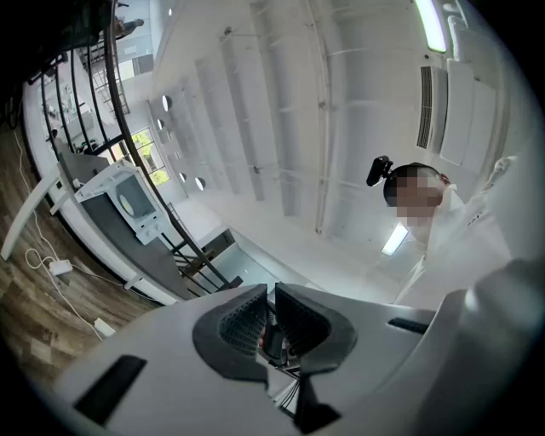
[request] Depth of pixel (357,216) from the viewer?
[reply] 239.4 cm
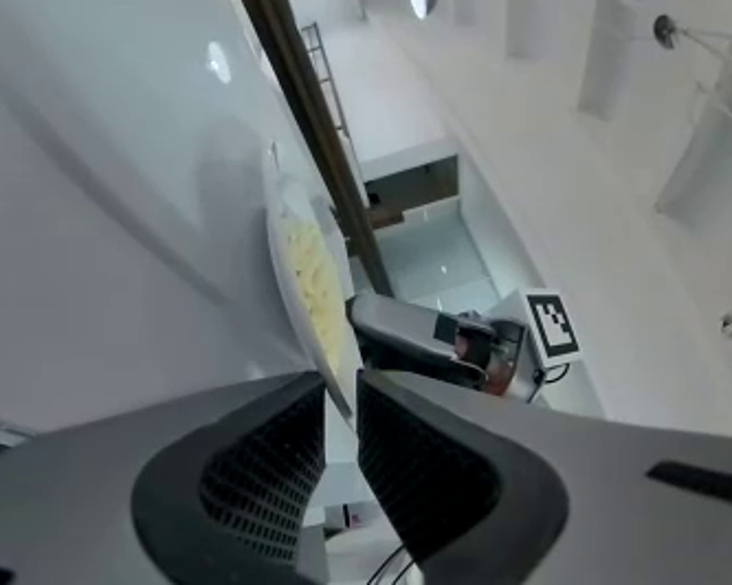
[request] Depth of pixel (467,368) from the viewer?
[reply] 24.6 cm
